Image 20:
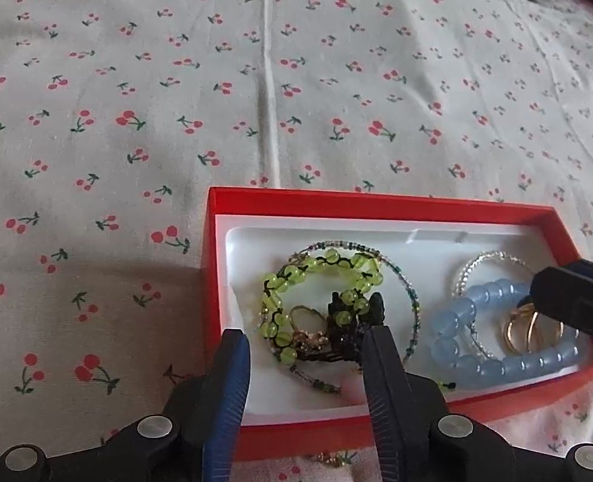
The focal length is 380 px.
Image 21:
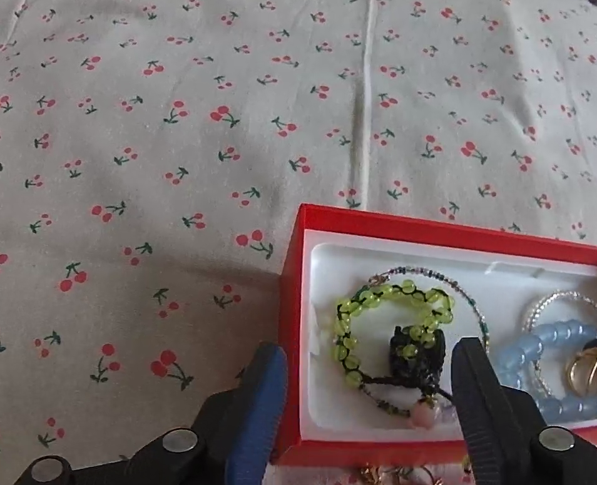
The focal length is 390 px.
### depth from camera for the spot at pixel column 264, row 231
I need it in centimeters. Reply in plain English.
Measured from the camera, the spot at pixel column 264, row 231 is 23.4 centimeters away.

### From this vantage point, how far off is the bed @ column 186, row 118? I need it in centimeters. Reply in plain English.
Along the camera's viewing axis, the bed @ column 186, row 118 is 26.5 centimeters out.

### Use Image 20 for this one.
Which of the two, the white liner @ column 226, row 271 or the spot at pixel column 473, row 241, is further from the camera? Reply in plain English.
Checking the white liner @ column 226, row 271 against the spot at pixel column 473, row 241, the farther from the camera turns out to be the spot at pixel column 473, row 241.

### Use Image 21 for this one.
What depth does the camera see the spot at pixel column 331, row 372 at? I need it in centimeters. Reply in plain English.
From the look of it, the spot at pixel column 331, row 372 is 16.4 centimeters from the camera.

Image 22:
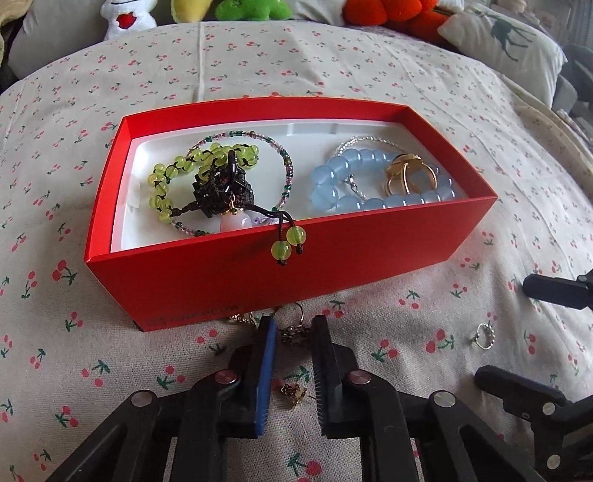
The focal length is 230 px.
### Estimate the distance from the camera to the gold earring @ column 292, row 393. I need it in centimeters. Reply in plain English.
The gold earring @ column 292, row 393 lies at roughly 10.3 centimeters from the camera.

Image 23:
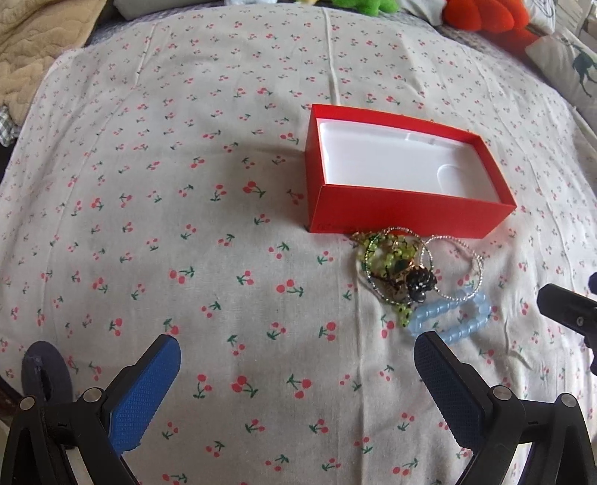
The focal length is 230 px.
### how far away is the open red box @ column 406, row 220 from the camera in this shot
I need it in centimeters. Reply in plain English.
The open red box @ column 406, row 220 sits 20.3 centimeters from the camera.

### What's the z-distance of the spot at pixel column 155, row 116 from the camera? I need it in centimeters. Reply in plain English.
The distance from the camera to the spot at pixel column 155, row 116 comes out to 27.1 centimeters.

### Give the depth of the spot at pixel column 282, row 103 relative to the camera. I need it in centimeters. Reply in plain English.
Looking through the camera, the spot at pixel column 282, row 103 is about 27.9 centimeters away.

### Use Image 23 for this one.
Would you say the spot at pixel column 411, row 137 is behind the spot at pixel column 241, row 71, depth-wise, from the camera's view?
No.

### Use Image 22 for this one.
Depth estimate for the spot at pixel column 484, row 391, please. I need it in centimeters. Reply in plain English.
From the look of it, the spot at pixel column 484, row 391 is 10.5 centimeters from the camera.

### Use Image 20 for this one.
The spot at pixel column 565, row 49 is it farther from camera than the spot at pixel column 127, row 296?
Yes.

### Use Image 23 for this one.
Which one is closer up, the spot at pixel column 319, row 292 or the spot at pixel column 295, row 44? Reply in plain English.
Measured from the camera, the closer of the spot at pixel column 319, row 292 and the spot at pixel column 295, row 44 is the spot at pixel column 319, row 292.

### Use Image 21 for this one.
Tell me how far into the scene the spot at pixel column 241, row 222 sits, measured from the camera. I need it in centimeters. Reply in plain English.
The z-distance from the camera to the spot at pixel column 241, row 222 is 23.4 centimeters.

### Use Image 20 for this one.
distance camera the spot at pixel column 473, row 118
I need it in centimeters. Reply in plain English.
The spot at pixel column 473, row 118 is at a depth of 33.0 centimeters.

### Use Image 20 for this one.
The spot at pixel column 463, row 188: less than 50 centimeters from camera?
Yes.

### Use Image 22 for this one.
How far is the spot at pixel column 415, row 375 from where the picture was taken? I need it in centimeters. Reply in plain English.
The z-distance from the camera to the spot at pixel column 415, row 375 is 11.2 centimeters.

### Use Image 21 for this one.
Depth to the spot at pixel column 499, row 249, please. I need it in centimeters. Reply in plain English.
The distance from the camera to the spot at pixel column 499, row 249 is 19.8 centimeters.

